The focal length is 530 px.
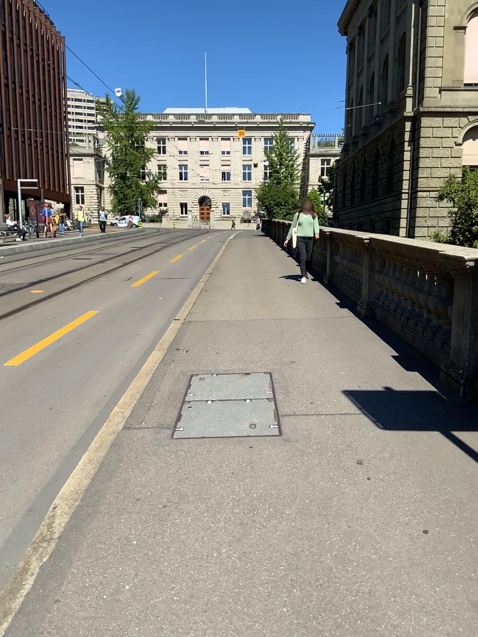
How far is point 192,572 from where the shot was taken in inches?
83.0

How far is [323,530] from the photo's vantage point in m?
2.36

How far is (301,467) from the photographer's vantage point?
2949 mm

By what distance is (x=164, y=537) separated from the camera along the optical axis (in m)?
2.34

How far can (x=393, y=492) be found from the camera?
2.65m

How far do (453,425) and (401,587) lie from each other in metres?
1.70

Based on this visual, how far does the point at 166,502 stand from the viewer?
263cm

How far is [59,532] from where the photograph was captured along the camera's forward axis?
2426 mm

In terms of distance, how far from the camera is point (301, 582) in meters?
2.03

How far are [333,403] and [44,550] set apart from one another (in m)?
2.30

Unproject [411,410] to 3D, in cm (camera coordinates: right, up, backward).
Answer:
(122, -67, -378)

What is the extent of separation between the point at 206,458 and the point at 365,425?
1122 mm

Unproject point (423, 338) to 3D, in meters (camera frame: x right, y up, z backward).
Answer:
(1.71, -0.20, -4.95)

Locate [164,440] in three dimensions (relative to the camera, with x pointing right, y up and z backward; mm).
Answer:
(-482, -789, -3369)

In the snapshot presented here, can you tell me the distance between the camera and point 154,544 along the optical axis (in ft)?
7.52

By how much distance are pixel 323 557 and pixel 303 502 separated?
1.40 feet
